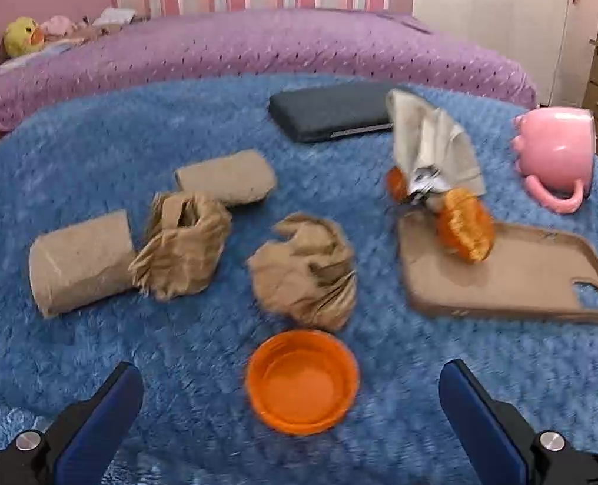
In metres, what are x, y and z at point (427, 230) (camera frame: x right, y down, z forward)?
(0.076, -0.008, 0.207)

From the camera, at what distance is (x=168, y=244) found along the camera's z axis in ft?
0.51

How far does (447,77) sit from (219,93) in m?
0.77

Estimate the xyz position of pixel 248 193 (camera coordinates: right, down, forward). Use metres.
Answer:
(-0.029, -0.028, 0.205)

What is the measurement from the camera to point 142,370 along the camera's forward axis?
0.14m

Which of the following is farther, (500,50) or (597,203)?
(500,50)

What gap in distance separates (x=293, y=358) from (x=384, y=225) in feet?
0.36

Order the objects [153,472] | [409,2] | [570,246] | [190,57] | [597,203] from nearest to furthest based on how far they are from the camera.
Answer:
[153,472] → [570,246] → [597,203] → [190,57] → [409,2]

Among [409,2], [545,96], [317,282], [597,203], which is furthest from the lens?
[545,96]

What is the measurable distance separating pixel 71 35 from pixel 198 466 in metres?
2.26

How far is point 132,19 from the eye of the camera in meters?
2.20

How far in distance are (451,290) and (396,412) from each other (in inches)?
2.93

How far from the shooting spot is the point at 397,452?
0.367 ft

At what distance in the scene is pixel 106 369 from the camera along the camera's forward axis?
0.439 ft

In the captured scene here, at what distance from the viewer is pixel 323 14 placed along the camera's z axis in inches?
57.60

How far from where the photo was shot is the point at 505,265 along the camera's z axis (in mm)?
188

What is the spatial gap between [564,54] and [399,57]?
2210 millimetres

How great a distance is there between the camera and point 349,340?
5.93 inches

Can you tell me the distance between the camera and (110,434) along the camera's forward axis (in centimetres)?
8.0

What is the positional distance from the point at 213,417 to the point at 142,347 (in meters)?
0.05

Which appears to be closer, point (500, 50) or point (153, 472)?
point (153, 472)

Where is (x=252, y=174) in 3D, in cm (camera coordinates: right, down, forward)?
(-2.7, -4.1, 21.5)

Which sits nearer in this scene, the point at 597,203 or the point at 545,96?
the point at 597,203
